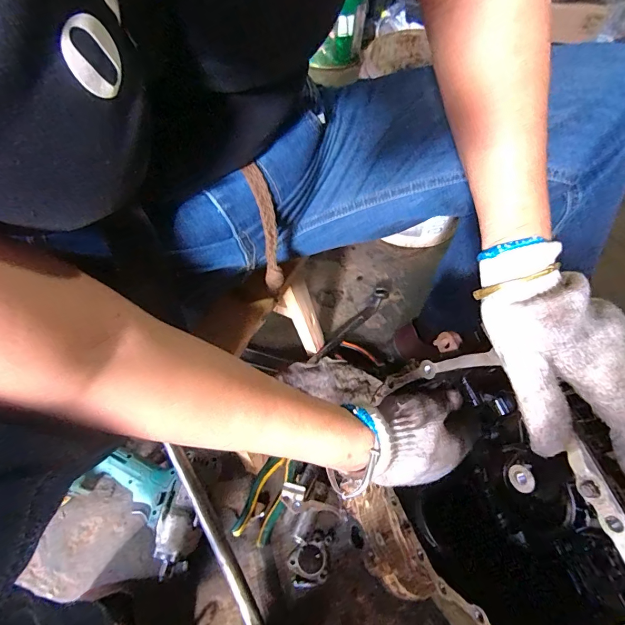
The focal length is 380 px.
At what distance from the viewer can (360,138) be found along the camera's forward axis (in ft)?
1.255

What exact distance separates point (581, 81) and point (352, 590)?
596mm

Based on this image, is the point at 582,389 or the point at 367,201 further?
the point at 367,201

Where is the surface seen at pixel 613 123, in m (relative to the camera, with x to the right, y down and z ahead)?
(0.274, -0.172, 0.349)

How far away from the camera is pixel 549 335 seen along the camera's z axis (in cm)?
23.5

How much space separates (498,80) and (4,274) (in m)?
0.295

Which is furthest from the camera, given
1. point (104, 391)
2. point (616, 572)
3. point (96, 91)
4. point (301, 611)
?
point (301, 611)

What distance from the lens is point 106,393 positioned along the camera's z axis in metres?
0.209

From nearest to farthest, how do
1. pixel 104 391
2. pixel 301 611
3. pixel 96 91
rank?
pixel 96 91
pixel 104 391
pixel 301 611

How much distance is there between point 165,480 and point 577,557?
1.512 ft

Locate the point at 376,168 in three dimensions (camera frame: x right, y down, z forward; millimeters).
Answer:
(64, -143, 381)

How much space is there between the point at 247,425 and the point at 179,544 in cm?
31.6

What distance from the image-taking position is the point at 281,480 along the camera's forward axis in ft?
1.809

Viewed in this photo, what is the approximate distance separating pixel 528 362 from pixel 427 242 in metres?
0.679

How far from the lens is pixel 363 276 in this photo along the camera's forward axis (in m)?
0.820

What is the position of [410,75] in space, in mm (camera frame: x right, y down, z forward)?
(96, -234, 378)

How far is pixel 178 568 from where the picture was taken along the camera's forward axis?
472 millimetres

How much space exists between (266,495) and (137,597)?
0.592ft

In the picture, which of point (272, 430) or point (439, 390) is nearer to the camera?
point (272, 430)

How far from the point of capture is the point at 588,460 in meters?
0.236

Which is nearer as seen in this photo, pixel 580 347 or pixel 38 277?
pixel 38 277

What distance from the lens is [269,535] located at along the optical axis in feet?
1.646

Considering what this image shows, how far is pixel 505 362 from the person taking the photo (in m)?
0.251
